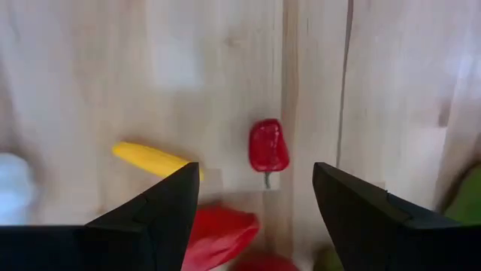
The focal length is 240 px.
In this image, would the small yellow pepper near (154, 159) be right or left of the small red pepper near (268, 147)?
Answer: left
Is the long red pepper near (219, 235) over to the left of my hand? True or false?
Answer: True.
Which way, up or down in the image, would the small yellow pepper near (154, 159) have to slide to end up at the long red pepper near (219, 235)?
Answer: down
